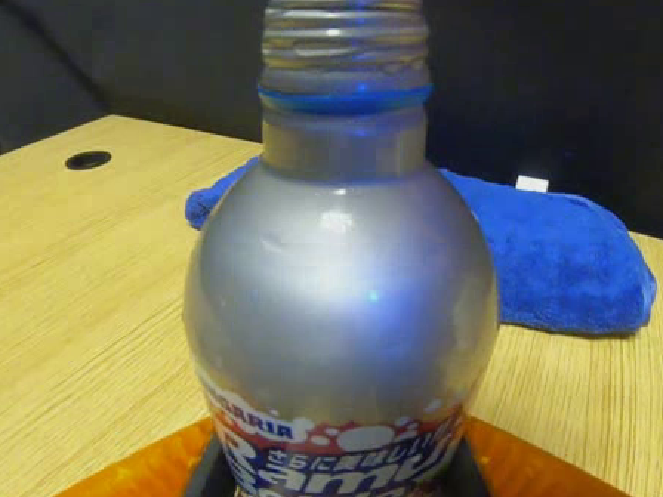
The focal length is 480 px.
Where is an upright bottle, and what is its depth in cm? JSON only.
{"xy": [341, 296], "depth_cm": 6.9}
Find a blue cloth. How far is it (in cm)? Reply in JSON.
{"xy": [566, 264], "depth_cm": 23.5}
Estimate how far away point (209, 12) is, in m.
0.38
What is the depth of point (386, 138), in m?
0.07
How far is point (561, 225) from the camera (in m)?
0.27
